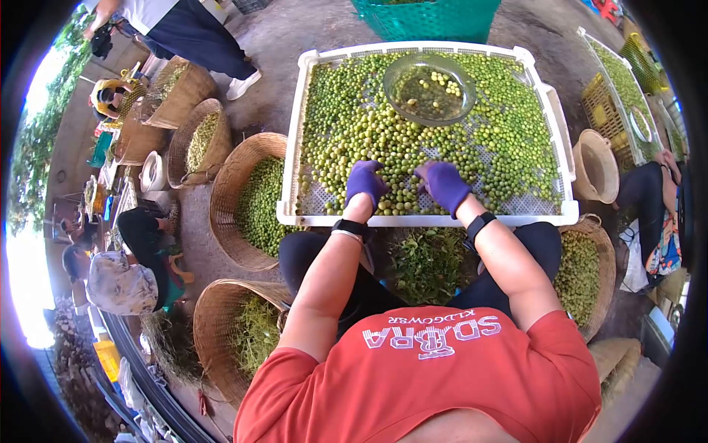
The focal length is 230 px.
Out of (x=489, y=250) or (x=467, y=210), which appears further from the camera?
(x=467, y=210)

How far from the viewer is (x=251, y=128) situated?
1111mm

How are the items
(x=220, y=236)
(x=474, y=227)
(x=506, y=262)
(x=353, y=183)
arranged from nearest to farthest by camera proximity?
(x=506, y=262), (x=474, y=227), (x=353, y=183), (x=220, y=236)

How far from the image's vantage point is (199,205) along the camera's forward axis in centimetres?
115.3

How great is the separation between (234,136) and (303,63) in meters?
0.73

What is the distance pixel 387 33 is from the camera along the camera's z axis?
0.67 meters

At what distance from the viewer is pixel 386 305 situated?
20.06 inches

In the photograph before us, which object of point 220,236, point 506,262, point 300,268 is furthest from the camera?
point 220,236

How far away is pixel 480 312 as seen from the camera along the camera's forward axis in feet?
0.84

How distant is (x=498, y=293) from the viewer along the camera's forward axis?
333 millimetres

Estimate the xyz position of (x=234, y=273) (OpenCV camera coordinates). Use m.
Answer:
(-0.588, 0.283, 1.006)

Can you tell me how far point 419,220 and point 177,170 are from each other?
4.527 feet

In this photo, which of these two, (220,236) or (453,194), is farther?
(220,236)

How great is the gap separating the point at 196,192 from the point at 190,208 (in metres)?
0.13

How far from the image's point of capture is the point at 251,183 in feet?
3.18

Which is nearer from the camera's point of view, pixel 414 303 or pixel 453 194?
pixel 453 194

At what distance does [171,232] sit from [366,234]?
1.30 meters

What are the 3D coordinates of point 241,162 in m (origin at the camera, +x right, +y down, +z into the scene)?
(-0.512, -0.249, 0.937)

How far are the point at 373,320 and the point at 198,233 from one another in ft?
4.06

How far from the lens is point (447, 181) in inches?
16.24

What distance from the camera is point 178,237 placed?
1170 millimetres

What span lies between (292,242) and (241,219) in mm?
662

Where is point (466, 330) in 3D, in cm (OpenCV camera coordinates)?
(14.3, 14.1, 22.9)
